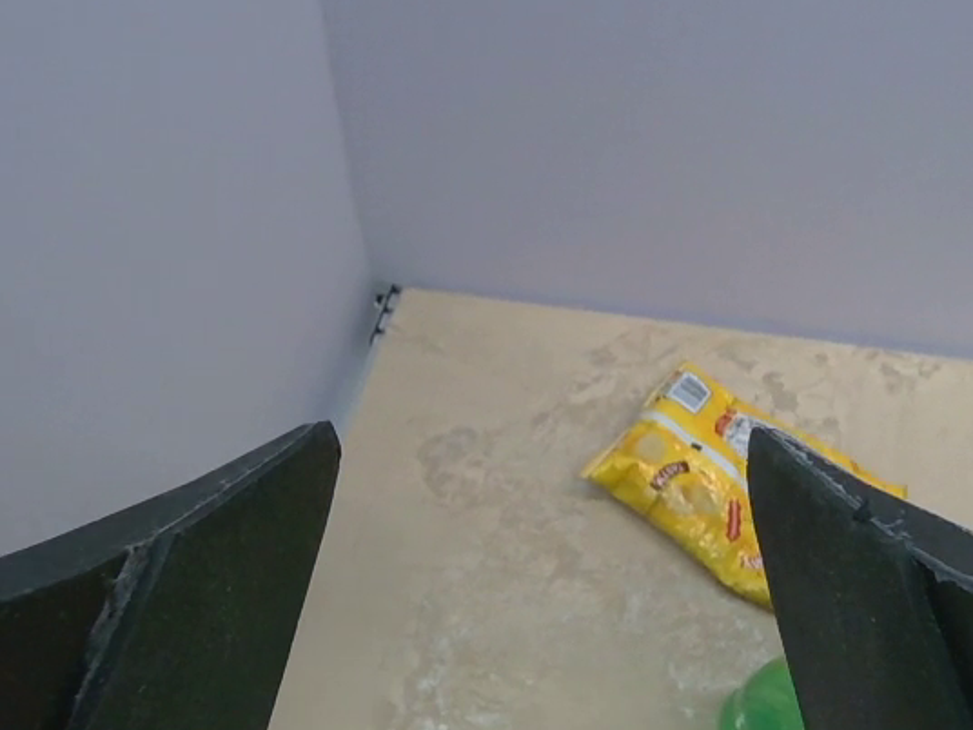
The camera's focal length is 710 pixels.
The green plastic bottle: how far in front of the fingers, along the direction the hand points?

1.7 cm.

Right or left: which way to slide the gripper toward the green plastic bottle?

Right.

